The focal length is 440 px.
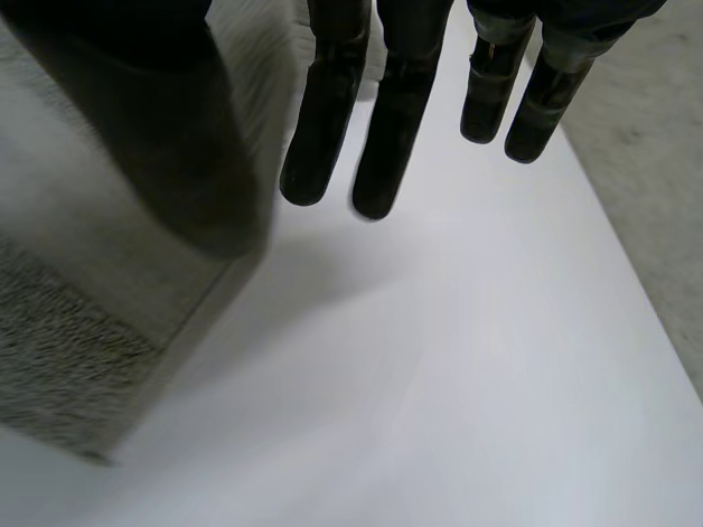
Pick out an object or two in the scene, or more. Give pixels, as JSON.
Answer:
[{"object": "towel", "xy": [62, 331]}]

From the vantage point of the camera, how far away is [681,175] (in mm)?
569

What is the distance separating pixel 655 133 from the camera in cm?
57.7

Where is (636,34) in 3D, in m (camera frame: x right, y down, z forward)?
(0.370, -0.298, 0.567)

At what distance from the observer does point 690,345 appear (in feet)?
1.991

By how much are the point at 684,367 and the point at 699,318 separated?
7.6 centimetres

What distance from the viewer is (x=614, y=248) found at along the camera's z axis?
613 mm

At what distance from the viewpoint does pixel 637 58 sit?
0.572 meters

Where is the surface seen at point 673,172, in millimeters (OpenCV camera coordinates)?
(422, -119, 574)

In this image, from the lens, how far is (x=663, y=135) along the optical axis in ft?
1.877

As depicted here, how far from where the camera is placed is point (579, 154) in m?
0.648

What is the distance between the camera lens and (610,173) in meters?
0.626

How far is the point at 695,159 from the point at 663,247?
120mm
